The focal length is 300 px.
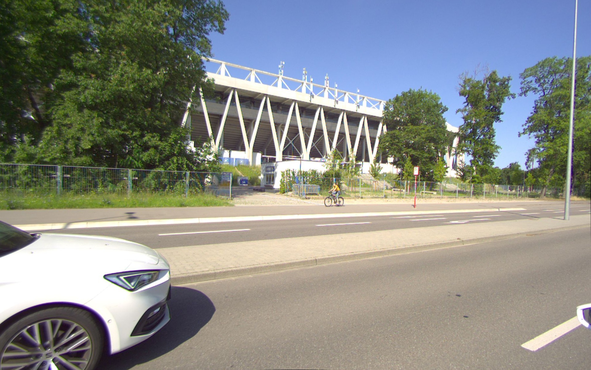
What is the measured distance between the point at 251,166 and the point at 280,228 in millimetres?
55648

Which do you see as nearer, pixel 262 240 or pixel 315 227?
pixel 262 240

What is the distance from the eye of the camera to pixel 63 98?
19.8 meters

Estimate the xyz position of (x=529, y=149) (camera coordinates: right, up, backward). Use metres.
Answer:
(37.88, 5.95, -49.42)

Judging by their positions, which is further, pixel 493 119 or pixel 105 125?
pixel 493 119

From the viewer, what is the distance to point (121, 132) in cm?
2223

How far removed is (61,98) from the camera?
20.2 m

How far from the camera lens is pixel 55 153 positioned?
1855cm

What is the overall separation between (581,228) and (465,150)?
140 feet

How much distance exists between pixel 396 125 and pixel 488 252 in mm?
61917

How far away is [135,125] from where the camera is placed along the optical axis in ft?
71.2

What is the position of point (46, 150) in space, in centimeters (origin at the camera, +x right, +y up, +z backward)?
(-1536, 219, -1850)

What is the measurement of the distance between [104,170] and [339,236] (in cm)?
1895

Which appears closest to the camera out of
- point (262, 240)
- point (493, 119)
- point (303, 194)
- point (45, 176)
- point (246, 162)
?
point (262, 240)

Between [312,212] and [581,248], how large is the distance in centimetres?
1064

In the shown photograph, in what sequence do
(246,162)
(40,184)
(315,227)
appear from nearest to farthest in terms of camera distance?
(315,227)
(40,184)
(246,162)

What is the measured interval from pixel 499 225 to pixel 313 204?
38.2ft

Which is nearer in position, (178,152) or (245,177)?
(178,152)

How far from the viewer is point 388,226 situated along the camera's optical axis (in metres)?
12.0

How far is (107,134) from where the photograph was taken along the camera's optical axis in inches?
737

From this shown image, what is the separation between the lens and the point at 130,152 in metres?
21.5

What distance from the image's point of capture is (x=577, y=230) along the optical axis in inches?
448

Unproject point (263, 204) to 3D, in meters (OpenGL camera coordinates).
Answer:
(-2.20, -1.06, -19.68)
